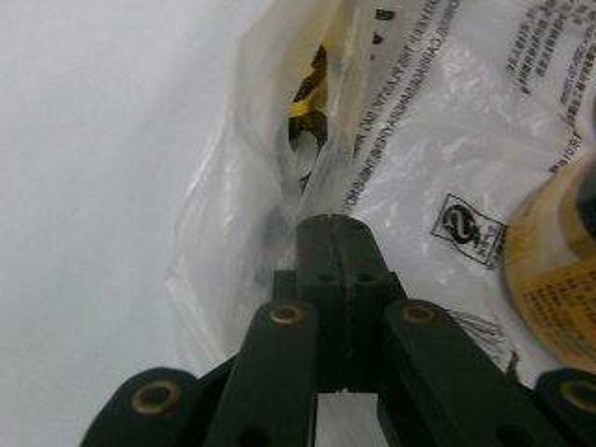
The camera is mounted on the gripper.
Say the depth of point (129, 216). Seen from the camera, point (129, 216) lies at a depth of 11.8 cm.
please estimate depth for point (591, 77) The depth of point (591, 77) is 13.3 cm.
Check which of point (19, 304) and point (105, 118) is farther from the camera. For point (19, 304) versus point (105, 118), the deeper object is point (105, 118).
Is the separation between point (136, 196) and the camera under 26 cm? yes
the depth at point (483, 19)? From where the picture was taken, point (483, 19) is about 13.7 cm away.
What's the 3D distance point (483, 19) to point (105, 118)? The direct distance between point (483, 19) and point (105, 118) works out to 13.0 cm.
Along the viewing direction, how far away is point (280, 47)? From the lens, point (280, 47) is about 12.2 cm away.
